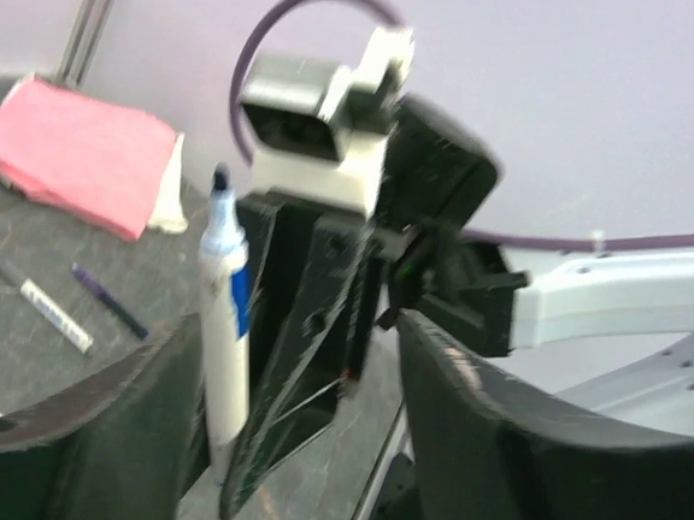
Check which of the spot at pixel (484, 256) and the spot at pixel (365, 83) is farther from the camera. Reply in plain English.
The spot at pixel (484, 256), it's more distant.
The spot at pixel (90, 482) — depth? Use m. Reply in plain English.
Depth: 0.067 meters.
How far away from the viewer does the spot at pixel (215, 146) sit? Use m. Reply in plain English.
Maybe 0.779 meters.
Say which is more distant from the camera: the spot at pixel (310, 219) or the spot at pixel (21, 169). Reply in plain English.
The spot at pixel (21, 169) is the more distant one.
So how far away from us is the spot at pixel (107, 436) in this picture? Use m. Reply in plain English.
0.073 meters, roughly.
